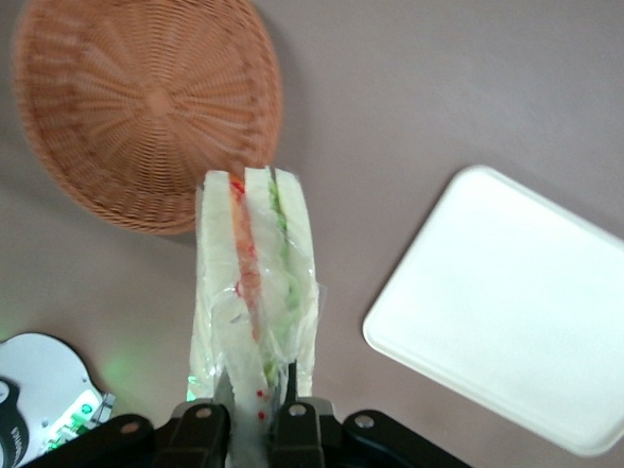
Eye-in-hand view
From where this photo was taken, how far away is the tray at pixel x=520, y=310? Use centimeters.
51.3
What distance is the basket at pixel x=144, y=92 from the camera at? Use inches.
18.7
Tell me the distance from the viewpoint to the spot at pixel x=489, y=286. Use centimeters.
50.8
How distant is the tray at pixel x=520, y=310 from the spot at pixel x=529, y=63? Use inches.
11.4
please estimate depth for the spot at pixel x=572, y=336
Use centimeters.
51.7
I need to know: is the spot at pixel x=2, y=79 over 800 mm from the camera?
no
